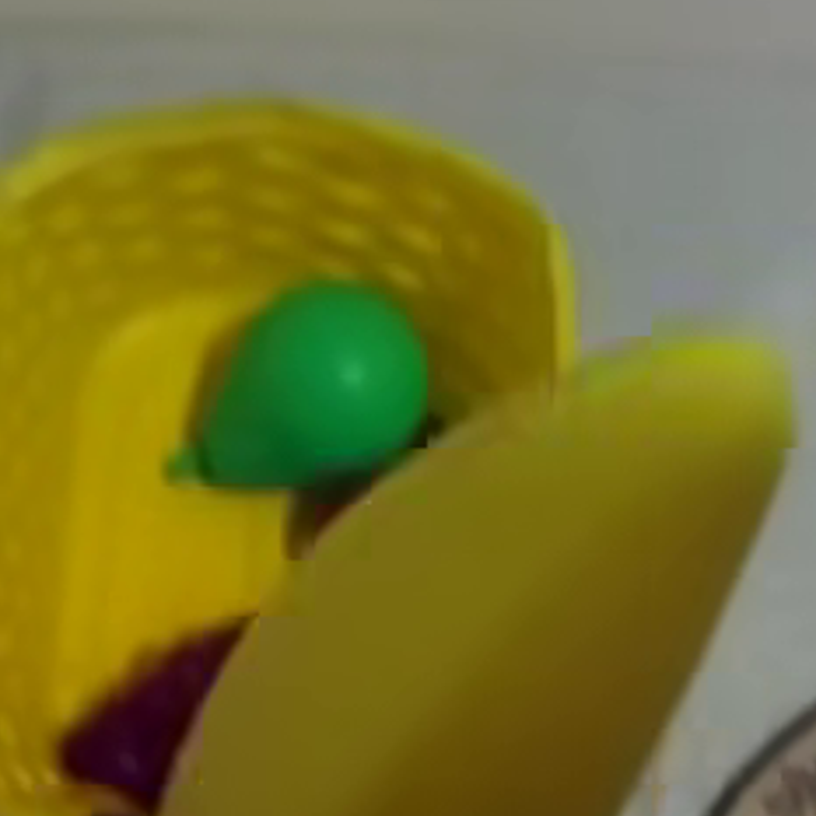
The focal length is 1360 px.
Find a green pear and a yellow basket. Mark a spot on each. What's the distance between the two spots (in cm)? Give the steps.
Green pear: at (316, 379), depth ~ 46.1 cm
Yellow basket: at (1, 530), depth ~ 45.9 cm
Gap in the image plane ~ 11.9 cm
Depth gap = 46.1 - 45.9 = 0.2 cm
Straight-line distance = sqrt(gap in the image plane**2 + depth gap**2) = sqrt(11.9**2 + 0.2**2) = 11.9 cm
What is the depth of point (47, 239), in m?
0.455
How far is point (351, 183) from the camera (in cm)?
46.0
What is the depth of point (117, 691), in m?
0.477
